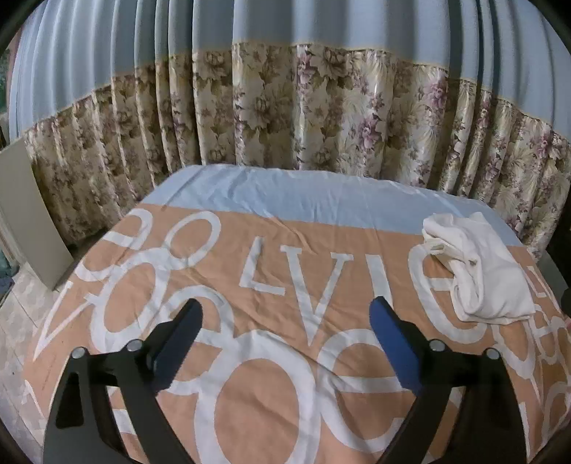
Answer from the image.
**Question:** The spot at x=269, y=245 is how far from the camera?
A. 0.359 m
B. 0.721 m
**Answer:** A.

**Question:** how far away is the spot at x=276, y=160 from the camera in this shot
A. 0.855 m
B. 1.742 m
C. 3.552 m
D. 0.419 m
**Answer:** A.

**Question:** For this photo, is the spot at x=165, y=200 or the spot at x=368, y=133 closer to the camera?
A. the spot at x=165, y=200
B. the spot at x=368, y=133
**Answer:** A.

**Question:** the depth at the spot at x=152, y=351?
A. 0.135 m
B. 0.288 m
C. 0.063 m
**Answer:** C.

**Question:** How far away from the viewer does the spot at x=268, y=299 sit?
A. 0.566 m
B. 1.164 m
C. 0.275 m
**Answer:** C.

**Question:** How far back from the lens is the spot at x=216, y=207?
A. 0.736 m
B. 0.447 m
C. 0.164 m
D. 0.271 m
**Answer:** B.

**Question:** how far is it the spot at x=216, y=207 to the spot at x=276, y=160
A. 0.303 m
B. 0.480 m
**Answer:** B.

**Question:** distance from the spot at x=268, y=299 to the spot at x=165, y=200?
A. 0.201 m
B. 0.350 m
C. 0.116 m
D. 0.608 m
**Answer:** B.

